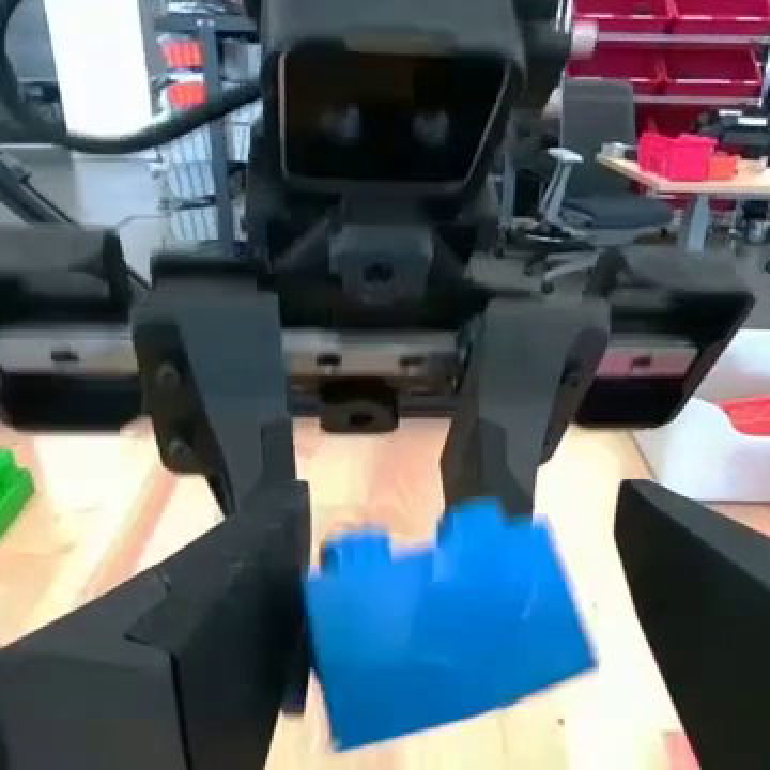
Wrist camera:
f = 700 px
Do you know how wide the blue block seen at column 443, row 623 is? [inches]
0.7
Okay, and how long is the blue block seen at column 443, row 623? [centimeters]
3.0
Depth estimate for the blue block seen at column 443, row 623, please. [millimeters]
79
